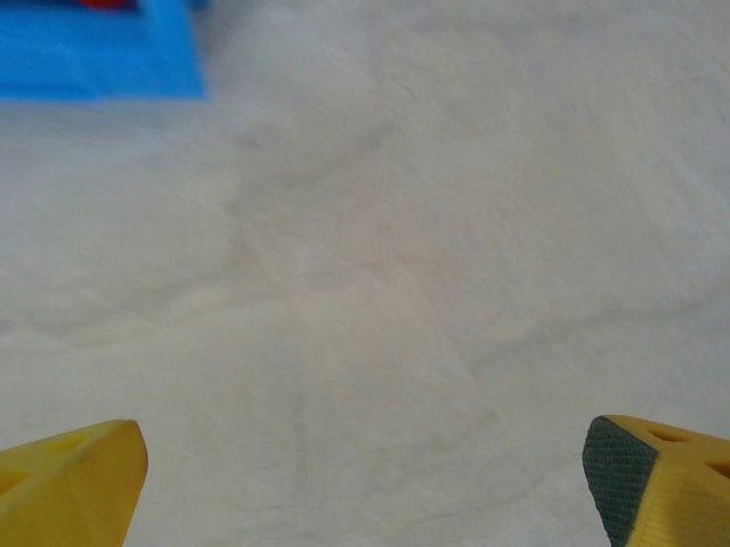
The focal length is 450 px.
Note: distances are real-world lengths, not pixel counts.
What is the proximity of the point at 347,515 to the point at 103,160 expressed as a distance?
0.191m

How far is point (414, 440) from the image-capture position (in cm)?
20.3

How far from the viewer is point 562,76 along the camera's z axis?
24.6 centimetres

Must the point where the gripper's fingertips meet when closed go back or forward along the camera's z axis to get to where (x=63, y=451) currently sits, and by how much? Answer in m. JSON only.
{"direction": "back", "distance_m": 0.017}

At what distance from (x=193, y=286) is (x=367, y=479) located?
115 mm

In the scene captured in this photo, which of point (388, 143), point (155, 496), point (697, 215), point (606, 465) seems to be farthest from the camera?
point (697, 215)

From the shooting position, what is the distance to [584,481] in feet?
0.702

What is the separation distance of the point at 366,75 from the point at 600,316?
17.1cm

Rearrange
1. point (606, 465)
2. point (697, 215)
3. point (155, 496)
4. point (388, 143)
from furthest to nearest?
point (697, 215) > point (388, 143) > point (155, 496) > point (606, 465)

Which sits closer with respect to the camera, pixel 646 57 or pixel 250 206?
pixel 250 206

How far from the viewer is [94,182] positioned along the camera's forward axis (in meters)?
0.197

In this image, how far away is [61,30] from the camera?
0.147 m

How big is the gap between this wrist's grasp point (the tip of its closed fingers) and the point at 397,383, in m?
0.115

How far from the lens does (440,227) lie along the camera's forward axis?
8.67 inches

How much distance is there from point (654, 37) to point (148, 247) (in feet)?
0.993

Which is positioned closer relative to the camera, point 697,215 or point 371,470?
point 371,470

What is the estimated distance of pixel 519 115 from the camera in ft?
0.779

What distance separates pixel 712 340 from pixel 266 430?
23.6 cm

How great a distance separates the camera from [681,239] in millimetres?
244

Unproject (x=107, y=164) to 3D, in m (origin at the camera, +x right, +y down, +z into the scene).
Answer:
(-0.113, -0.049, 0.199)

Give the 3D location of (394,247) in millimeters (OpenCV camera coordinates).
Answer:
(16, -13, 215)

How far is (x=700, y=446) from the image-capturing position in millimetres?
75

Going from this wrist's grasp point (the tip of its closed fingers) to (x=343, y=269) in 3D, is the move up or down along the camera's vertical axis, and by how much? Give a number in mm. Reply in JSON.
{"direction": "up", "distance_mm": 38}

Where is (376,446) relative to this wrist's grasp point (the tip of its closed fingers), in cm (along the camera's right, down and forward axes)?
(0.6, 4.2, 10.7)

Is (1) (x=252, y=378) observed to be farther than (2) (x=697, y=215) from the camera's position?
No

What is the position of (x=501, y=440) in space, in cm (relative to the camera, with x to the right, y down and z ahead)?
(6.7, 7.8, 21.0)

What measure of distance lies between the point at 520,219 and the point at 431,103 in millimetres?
75
